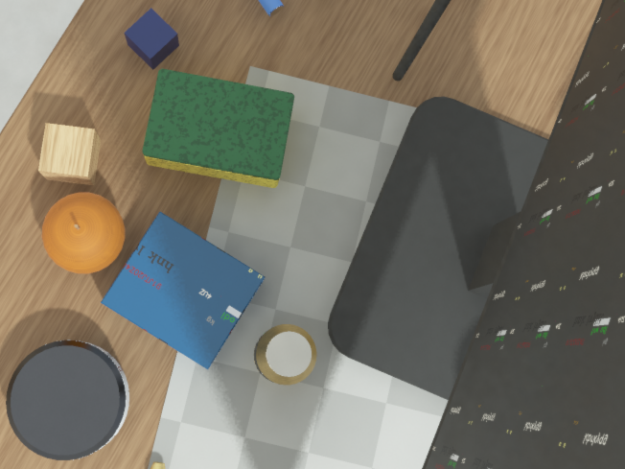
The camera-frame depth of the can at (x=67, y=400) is 0.694 meters.
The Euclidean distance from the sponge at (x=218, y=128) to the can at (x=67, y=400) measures 0.225 meters.
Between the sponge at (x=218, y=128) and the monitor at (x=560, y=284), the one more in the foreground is the monitor.
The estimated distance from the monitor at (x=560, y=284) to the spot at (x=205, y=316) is 0.300 meters.
